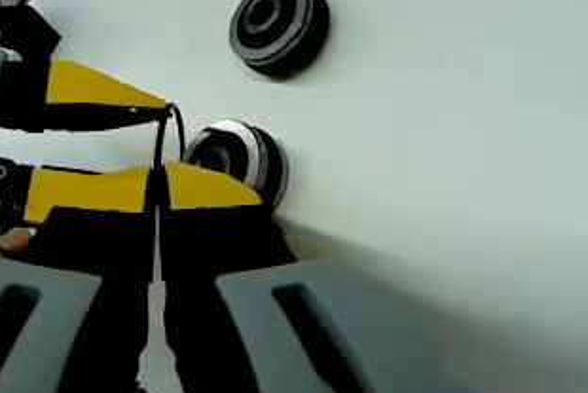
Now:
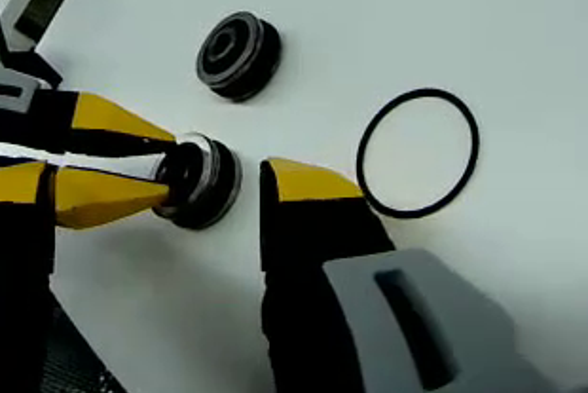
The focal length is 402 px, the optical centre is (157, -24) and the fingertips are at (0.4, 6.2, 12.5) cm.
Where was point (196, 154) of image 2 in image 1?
[238, 149]
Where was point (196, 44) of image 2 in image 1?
[227, 10]
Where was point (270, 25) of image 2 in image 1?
out of view
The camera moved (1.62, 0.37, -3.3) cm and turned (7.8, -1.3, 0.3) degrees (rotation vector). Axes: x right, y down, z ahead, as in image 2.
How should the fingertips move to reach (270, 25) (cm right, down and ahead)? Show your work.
Match in image 1: out of view, so can't triangulate
Estimated depth ~ 19.2 cm
Right of the camera ~ 5.6 cm
Down from the camera ~ 2.4 cm
From the fingertips = (right, down, depth) - fingertips = (5.6, 2.4, 19.2) - (0.4, 6.2, 12.5) = (5.2, -3.8, 6.7) cm
Would the fingertips close on that exact spot? no
